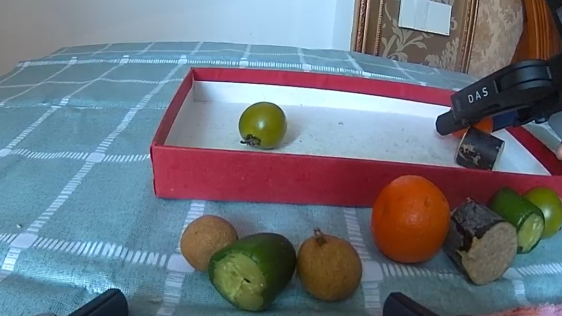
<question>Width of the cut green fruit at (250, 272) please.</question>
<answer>Approximately 3.5 centimeters</answer>
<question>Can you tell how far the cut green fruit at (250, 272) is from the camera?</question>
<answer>Approximately 14.5 centimeters</answer>
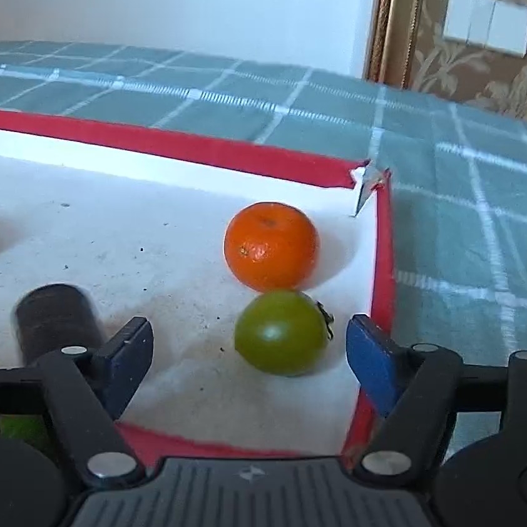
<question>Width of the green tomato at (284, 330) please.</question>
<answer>Approximately 3.3 centimeters</answer>
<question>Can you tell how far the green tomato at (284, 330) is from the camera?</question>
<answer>Approximately 16.1 centimeters</answer>
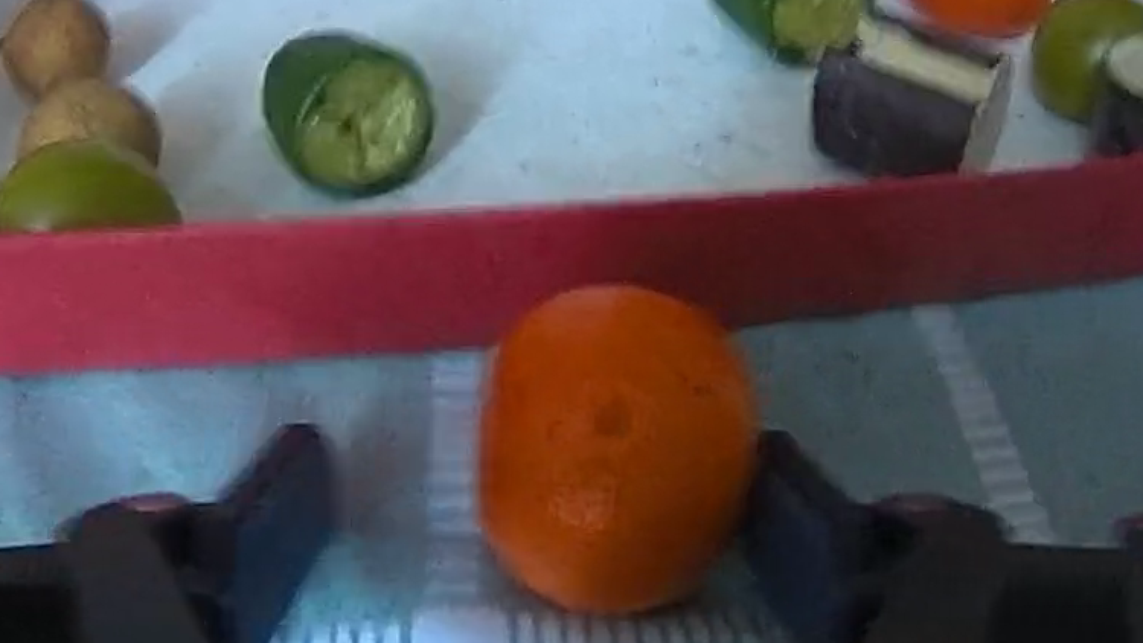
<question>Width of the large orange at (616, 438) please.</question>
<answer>Approximately 3.4 centimeters</answer>
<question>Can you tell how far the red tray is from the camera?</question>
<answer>Approximately 17.6 centimeters</answer>
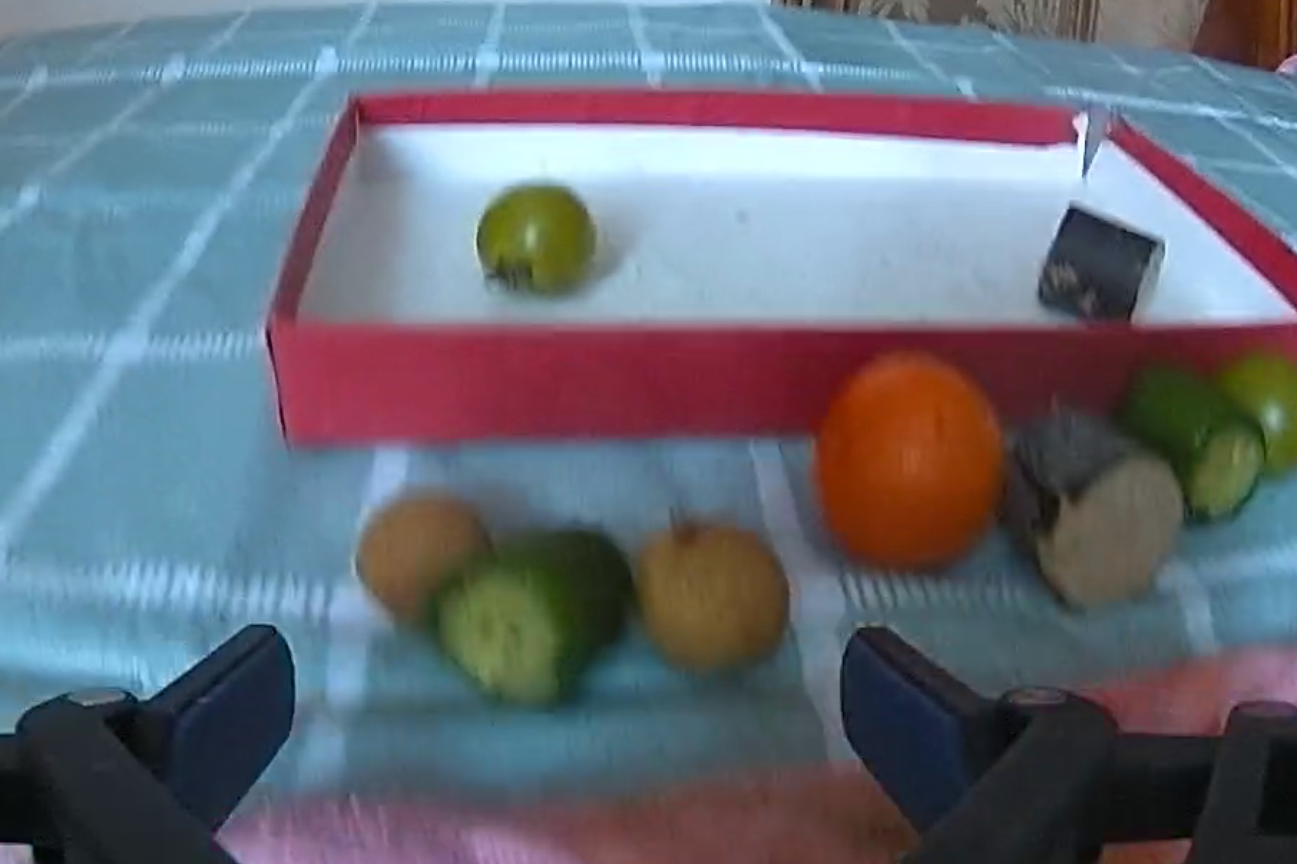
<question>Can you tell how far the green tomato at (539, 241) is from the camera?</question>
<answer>Approximately 29.4 centimeters</answer>
